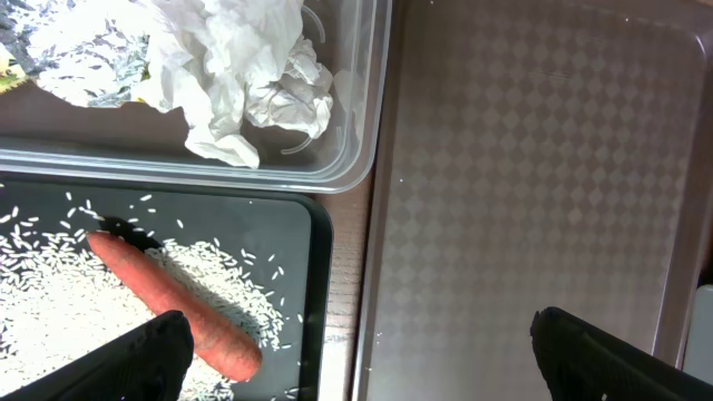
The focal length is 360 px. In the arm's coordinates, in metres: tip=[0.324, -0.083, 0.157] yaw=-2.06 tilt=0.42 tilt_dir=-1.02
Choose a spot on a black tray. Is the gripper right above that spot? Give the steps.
Black tray: pixel (271, 223)
Going straight down, the gripper lands at: (305, 226)
Error right in the image ≈ -0.023 m
Error up in the image ≈ 0.003 m
Image right, in the arm's axes = (cos(yaw), sin(yaw)) = (cos(-2.06), sin(-2.06)) = (-0.470, -0.883)
Image up, in the arm's axes = (-sin(yaw), cos(yaw)) = (0.883, -0.470)
Move = error right × image right + error up × image up = -0.023 × (-0.470, -0.883) + 0.003 × (0.883, -0.470) = (0.013, 0.019) m
Target = tip + move = (0.324, -0.083) + (0.013, 0.019) = (0.337, -0.064) m
Distance to move = √(0.013² + 0.019²) = 0.023 m
Lined up (within 0.02 m)? 0.023 ≥ 0.02, so no
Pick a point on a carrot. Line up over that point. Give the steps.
Carrot: pixel (226, 346)
Going straight down, the gripper lands at: (305, 226)
Error right in the image ≈ -0.051 m
Error up in the image ≈ -0.072 m
Image right, in the arm's axes = (cos(yaw), sin(yaw)) = (cos(-2.06), sin(-2.06)) = (-0.470, -0.883)
Image up, in the arm's axes = (-sin(yaw), cos(yaw)) = (0.883, -0.470)
Move = error right × image right + error up × image up = -0.051 × (-0.470, -0.883) + (-0.072) × (0.883, -0.470) = (-0.040, 0.079) m
Target = tip + move = (0.324, -0.083) + (-0.040, 0.079) = (0.284, -0.004) m
Distance to move = √((-0.040)² + 0.079²) = 0.089 m
Lined up already (within 0.02 m)? 0.089 ≥ 0.02, so no
